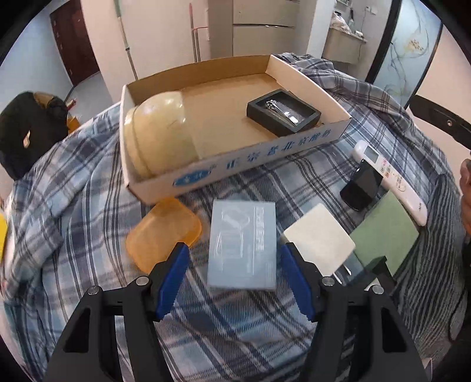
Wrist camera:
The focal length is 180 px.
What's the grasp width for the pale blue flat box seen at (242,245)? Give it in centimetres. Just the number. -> 4.6
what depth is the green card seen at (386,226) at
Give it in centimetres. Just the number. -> 13.7
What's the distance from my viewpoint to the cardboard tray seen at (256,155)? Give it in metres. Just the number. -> 0.149
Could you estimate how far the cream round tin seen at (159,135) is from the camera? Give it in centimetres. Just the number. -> 10.6
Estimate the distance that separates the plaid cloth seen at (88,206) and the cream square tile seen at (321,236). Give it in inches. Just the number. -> 8.7
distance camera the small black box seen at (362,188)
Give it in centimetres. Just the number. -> 13.0
